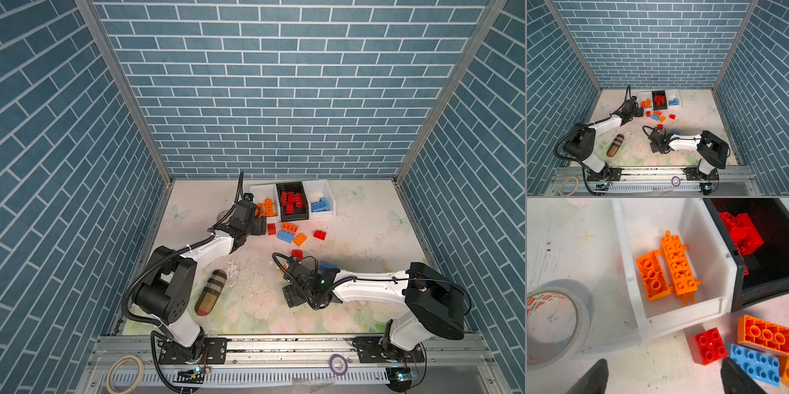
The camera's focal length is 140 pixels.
jaws-to-light blue eight-stud brick at pixel (x=755, y=365) translation	116 millimetres to the right; 83 millimetres down; 52 millimetres forward.
the red four-stud brick at pixel (x=708, y=345) left-right relation to gripper	Right.
TCP advance needed to reach the red four-stud brick at pixel (x=708, y=345)	52 millimetres.
